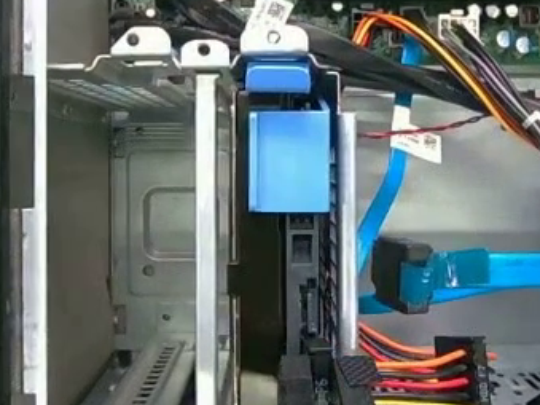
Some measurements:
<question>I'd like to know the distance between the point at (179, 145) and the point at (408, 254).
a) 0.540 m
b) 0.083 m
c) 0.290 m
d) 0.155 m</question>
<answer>d) 0.155 m</answer>
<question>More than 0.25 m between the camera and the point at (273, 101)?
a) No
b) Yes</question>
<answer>a) No</answer>
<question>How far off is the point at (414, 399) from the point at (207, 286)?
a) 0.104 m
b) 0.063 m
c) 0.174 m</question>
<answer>b) 0.063 m</answer>
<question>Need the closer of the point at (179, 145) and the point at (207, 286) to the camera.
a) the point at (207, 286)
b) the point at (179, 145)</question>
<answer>a) the point at (207, 286)</answer>
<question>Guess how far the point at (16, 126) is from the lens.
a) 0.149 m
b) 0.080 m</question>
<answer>a) 0.149 m</answer>
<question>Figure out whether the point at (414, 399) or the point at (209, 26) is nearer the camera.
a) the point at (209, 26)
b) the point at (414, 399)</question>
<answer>b) the point at (414, 399)</answer>
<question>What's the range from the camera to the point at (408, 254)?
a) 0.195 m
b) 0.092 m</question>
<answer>a) 0.195 m</answer>
